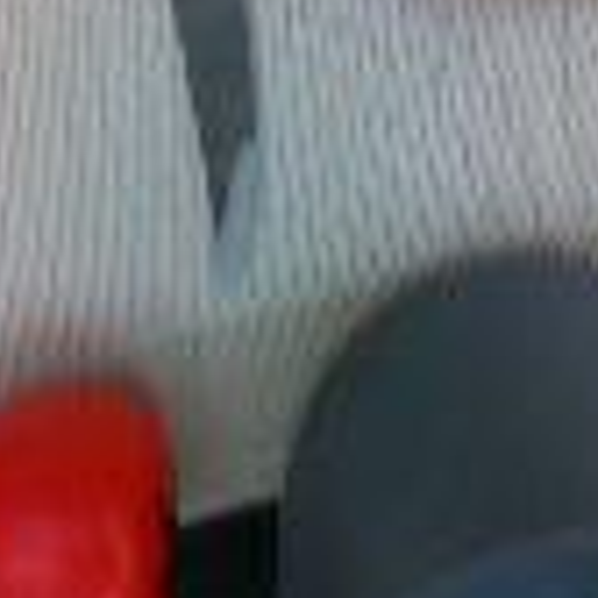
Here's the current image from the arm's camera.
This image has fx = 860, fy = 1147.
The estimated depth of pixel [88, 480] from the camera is 7.1 inches.
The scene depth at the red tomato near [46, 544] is 6.9 inches.
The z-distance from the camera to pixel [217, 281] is 7.6 inches.
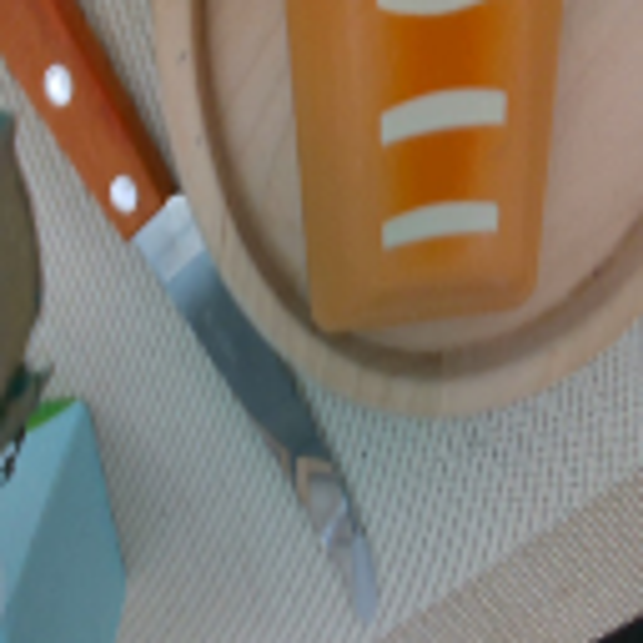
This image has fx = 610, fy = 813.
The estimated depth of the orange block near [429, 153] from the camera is 3.9 inches.
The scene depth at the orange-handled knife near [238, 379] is 5.9 inches.
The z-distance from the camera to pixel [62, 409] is 6.1 inches.
